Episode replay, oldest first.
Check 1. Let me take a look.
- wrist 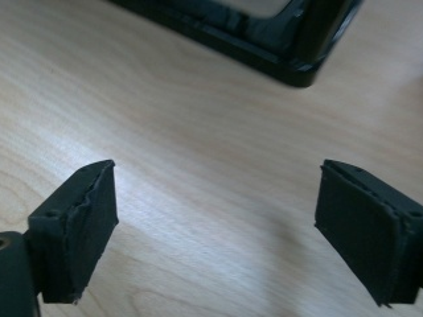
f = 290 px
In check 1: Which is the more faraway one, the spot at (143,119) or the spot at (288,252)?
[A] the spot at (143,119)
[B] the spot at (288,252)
[A]

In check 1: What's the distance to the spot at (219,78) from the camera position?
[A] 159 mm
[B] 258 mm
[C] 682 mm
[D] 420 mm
[A]

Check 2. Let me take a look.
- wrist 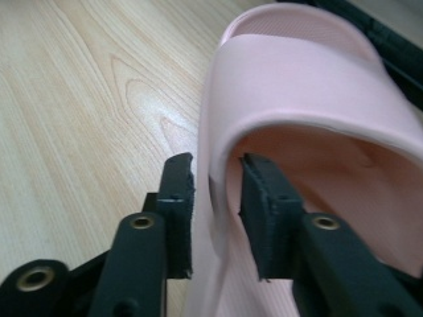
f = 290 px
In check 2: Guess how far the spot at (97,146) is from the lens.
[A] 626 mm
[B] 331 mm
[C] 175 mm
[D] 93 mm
[C]

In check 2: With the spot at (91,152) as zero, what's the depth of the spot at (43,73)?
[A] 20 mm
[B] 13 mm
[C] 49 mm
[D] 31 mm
[D]

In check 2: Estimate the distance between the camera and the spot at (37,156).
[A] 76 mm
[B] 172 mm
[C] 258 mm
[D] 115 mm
[B]

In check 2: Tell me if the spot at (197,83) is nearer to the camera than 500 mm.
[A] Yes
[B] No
[A]

